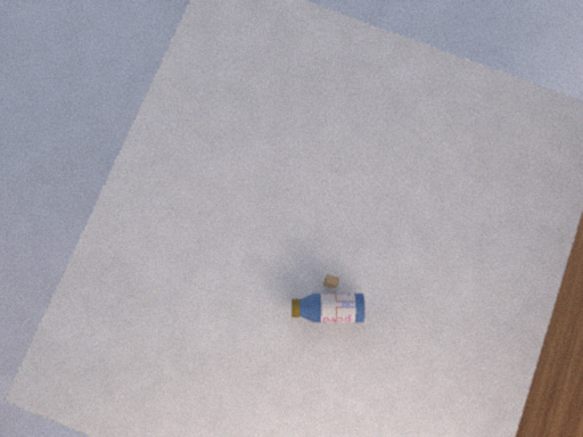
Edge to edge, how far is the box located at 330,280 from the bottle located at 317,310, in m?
0.01
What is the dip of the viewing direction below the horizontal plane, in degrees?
79
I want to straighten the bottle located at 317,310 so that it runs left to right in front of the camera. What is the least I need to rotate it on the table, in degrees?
0
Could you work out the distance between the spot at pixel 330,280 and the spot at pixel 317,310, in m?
0.05
